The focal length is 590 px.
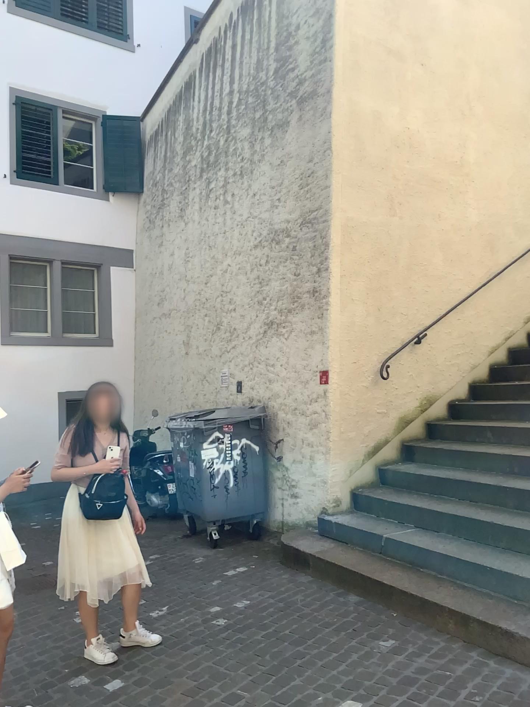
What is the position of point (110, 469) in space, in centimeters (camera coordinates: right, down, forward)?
(-95, 72, 358)

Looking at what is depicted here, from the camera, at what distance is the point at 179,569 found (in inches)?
196

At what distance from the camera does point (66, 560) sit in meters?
3.39

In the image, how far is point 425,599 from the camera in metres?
3.57

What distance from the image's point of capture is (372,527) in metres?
4.55

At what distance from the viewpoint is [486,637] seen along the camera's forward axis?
124 inches

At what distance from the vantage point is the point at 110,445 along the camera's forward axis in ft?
11.7

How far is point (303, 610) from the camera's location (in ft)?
12.6

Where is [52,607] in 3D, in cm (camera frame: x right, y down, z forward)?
(-160, 192, 442)

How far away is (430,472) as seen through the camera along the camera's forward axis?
4918mm

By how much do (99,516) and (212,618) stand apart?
3.39ft

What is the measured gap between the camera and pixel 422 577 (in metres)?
3.80

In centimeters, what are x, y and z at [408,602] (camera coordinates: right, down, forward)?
(90, 159, 374)

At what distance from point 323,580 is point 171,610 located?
1110mm
